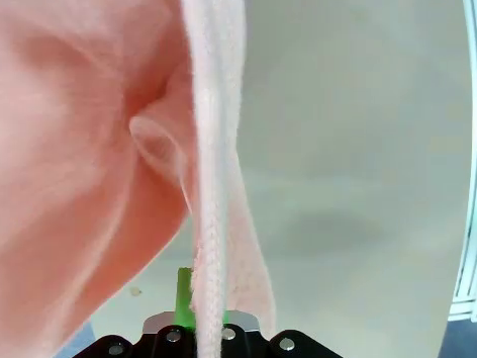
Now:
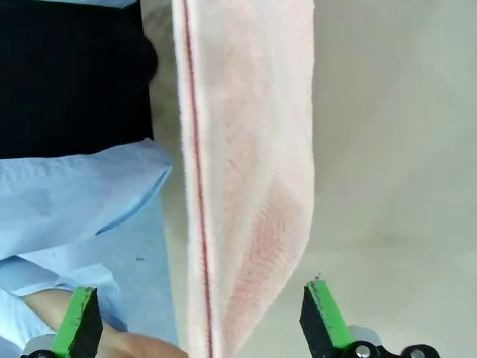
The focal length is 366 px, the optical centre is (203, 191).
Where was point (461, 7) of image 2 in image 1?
out of view
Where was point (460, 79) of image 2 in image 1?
[395, 38]
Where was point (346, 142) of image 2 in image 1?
[261, 113]
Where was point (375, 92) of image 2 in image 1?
[294, 55]
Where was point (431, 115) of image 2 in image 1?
[361, 80]
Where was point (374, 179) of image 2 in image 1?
[296, 155]
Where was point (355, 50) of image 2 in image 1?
[269, 7]
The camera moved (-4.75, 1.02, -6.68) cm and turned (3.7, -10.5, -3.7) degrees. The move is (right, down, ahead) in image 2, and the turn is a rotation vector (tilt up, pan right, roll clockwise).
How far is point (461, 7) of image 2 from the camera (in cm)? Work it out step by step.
Match in image 1: out of view, so can't triangulate
Depth by eye ~ 37.7 cm
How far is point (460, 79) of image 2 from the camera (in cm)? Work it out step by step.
Match in image 1: (395, 38)
Lens distortion: too large to triangulate
Depth by eye ~ 40.4 cm
